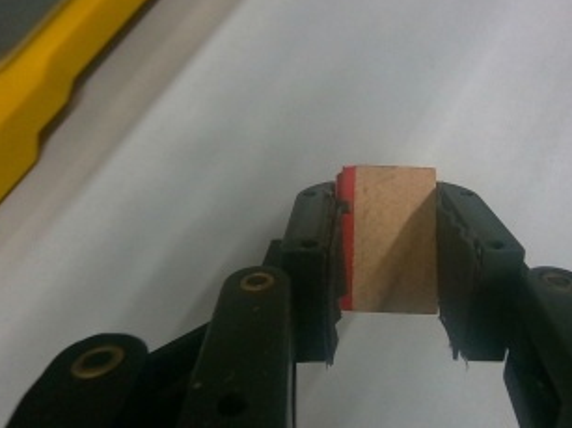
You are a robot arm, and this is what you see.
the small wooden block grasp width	1.8 cm
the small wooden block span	3.2 cm
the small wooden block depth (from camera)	8.9 cm
